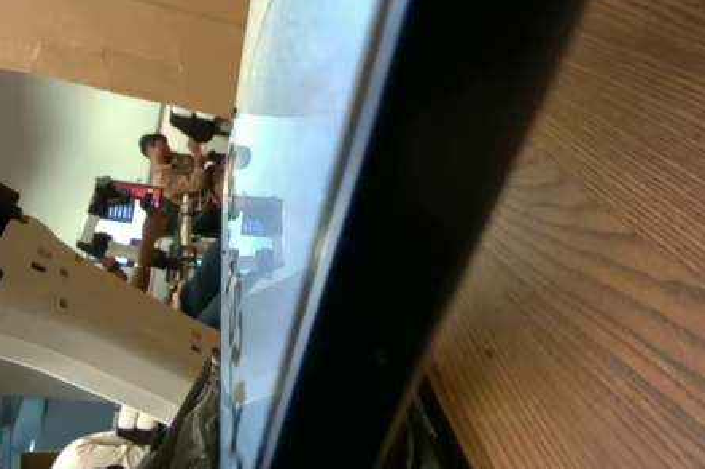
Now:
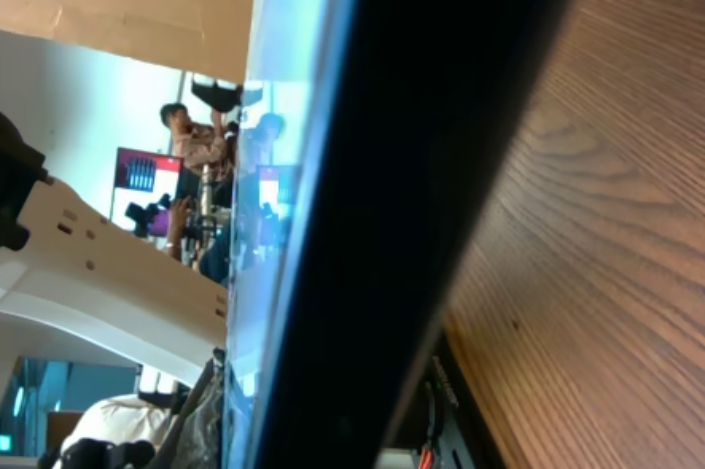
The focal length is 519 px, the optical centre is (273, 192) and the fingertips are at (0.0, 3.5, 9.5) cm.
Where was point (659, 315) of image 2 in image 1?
[623, 342]
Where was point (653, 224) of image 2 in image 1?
[613, 253]
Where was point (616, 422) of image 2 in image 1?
[587, 449]
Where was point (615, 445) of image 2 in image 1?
out of view
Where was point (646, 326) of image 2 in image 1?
[612, 353]
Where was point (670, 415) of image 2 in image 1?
[637, 441]
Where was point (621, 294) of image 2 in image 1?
[587, 322]
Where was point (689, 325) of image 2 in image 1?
[651, 351]
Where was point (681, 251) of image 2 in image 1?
[640, 279]
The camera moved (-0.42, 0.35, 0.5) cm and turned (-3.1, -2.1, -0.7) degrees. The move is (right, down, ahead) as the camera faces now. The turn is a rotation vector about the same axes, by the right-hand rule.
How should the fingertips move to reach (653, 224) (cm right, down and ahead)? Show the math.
Same point in image 1: (613, 253)
Lens distortion: small
With the camera's turn undone = (613, 253) rotated by (3.1, 2.1, 0.7) degrees = (638, 230)
Parallax in x = 638 − 653 = -15 px
Pixels from centre = 638 − 273 = 365 px
Depth = (focal length × move right − pixels from centre × move ahead) ÷ parallax = (519 × (-0.42) − 365 × 0.5) ÷ (-15) = (-217.98 − 182.5) ÷ (-15) = -400.48 ÷ (-15) = 26.7 cm
Right of the camera ≈ 19.8 cm
Down from the camera ≈ 1.7 cm
From the fingertips = (right, down, depth) − fingertips = (19.8, 1.7, 26.7) − (0.0, 3.5, 9.5) = (19.8, -1.8, 17.2) cm
Would the fingertips close on that exact spot? no
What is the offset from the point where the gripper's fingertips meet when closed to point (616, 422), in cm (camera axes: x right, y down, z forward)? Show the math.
Same point in image 1: (587, 449)
Lens distortion: small
With the camera's turn undone = (587, 449) rotated by (3.1, 2.1, 0.7) degrees = (602, 424)
Parallax in x = 602 − 616 = -14 px
Pixels from centre = 602 − 273 = 329 px
Depth = (focal length × move right − pixels from centre × move ahead) ÷ parallax = (519 × (-0.42) − 329 × 0.5) ÷ (-14) = (-217.98 − 164.5) ÷ (-14) = -382.48 ÷ (-14) = 27.3 cm
Right of the camera ≈ 18.3 cm
Down from the camera ≈ 12.3 cm
From the fingertips = (right, down, depth) − fingertips = (18.3, 12.3, 27.3) − (0.0, 3.5, 9.5) = (18.3, 8.8, 17.8) cm
Would the fingertips close on that exact spot? no
